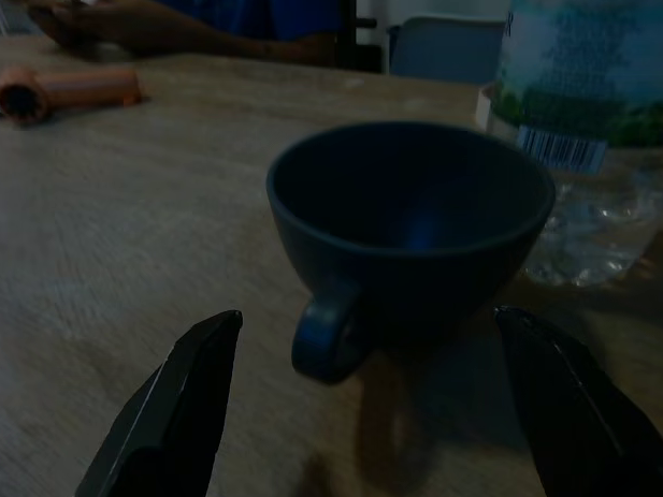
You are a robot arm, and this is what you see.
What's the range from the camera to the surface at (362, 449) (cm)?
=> roughly 13.8 cm
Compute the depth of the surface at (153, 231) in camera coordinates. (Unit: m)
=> roughly 0.250 m
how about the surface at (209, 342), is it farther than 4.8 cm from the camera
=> yes
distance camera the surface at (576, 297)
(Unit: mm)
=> roughly 195 mm
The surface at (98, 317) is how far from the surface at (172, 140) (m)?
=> roughly 0.222 m
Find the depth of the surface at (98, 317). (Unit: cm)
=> roughly 19.2 cm
